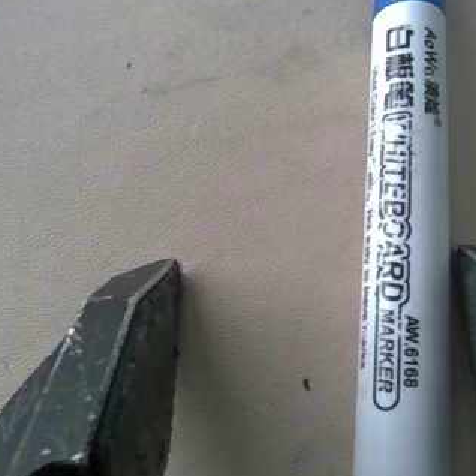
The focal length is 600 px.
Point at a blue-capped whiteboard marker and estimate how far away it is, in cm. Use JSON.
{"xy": [404, 247], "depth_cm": 9.4}
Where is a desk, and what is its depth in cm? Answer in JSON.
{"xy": [12, 113], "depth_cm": 12.3}
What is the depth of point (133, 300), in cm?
7.7
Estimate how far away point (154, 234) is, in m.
0.110
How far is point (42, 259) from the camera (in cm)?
11.0
